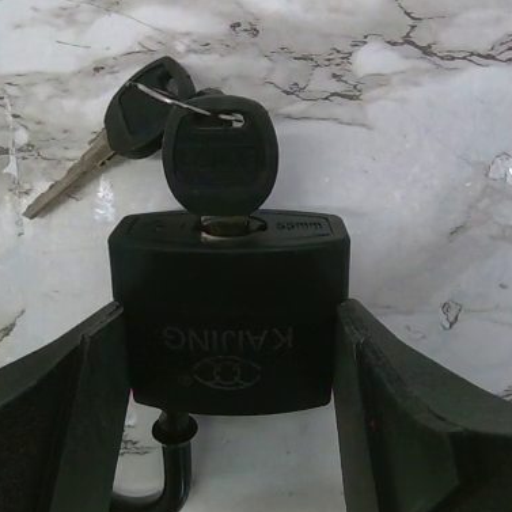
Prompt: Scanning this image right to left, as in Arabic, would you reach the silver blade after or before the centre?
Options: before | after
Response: after

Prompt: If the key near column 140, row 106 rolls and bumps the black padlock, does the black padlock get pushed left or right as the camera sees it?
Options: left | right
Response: right

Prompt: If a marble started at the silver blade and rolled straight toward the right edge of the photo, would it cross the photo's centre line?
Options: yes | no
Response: yes

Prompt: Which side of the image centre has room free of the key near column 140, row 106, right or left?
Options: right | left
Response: right

